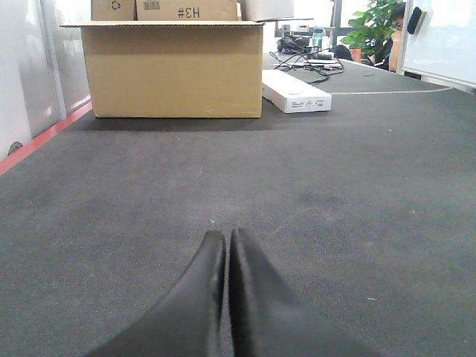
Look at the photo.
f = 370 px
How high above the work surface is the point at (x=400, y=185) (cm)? About 0.0 cm
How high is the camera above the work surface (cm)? About 25.0 cm
